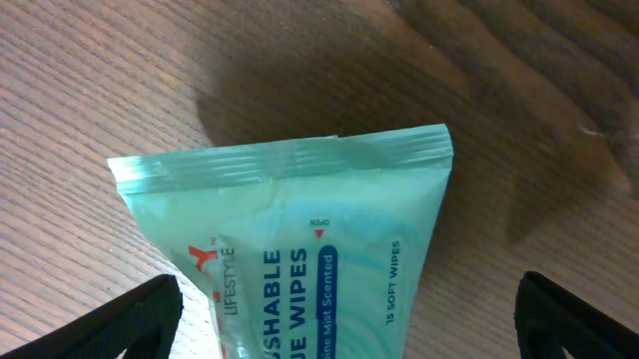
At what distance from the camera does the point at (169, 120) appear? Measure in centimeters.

10.7 cm.

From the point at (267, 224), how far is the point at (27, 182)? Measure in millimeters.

105 mm

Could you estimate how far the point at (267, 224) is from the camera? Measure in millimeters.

The point at (267, 224) sits about 73 mm away.

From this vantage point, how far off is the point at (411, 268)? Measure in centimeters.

The camera is 8.6 cm from the point at (411, 268).

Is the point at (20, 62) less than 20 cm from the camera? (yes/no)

yes

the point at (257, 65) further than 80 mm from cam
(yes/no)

yes

